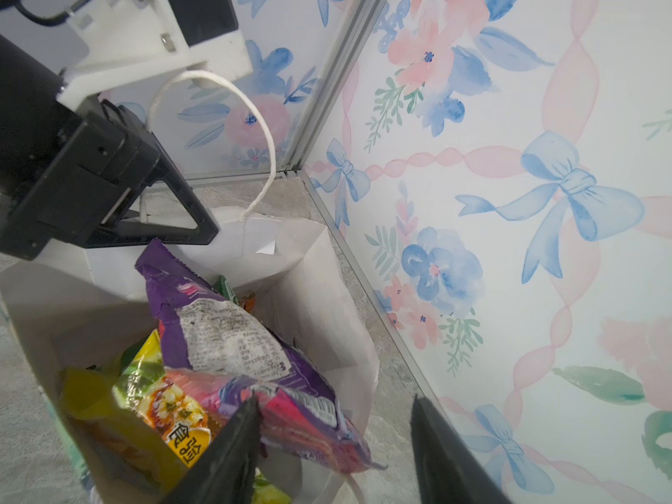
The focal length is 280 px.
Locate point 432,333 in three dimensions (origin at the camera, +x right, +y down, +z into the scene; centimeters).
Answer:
(18.6, 14.9, 54.5)

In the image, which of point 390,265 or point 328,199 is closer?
point 390,265

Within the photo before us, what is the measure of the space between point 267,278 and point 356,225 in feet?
1.156

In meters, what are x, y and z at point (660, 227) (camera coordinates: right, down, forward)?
(0.355, -0.025, 0.308)

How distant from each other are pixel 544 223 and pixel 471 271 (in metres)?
0.124

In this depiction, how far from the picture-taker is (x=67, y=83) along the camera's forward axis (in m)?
0.126

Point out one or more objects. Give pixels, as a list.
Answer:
- white cord handle [271, 151]
- purple packet [224, 332]

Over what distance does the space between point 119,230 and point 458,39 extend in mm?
473

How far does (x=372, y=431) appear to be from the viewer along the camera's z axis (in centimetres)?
45.3

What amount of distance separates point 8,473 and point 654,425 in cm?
70.8

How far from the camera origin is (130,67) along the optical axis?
13.3cm

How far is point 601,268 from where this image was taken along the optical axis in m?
0.349

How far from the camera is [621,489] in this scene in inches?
15.04

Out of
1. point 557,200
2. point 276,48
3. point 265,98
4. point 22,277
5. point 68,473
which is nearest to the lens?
point 22,277

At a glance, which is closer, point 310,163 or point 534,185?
point 534,185

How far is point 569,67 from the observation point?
0.330 m

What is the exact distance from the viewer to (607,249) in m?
0.341

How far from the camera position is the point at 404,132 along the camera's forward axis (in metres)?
0.497
